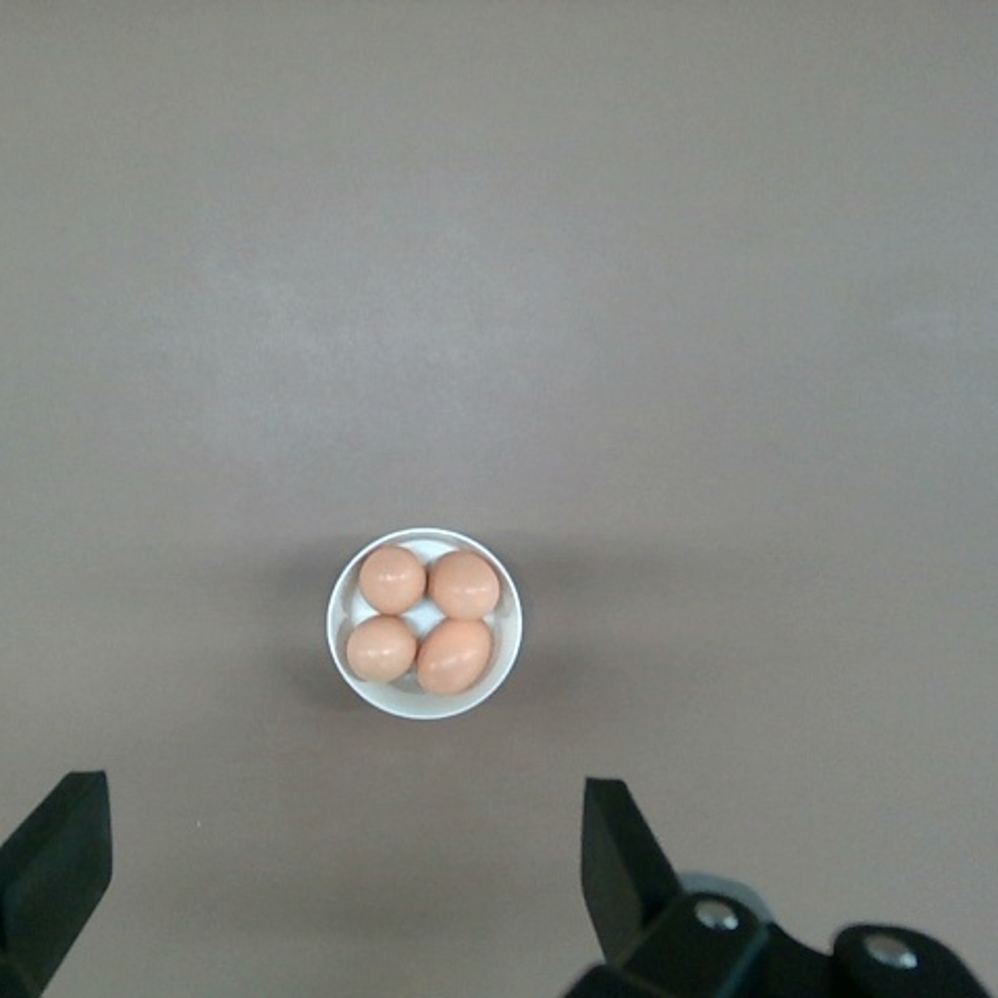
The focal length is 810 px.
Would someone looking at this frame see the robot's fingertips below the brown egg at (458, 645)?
yes
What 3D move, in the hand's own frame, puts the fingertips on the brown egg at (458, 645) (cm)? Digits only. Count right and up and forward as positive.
[4.6, -6.6, 32.4]
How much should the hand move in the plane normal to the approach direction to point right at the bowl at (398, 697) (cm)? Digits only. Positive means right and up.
[0.9, -10.2]
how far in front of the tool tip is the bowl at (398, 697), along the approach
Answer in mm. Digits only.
333
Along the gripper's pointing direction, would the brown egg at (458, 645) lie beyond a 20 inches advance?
no
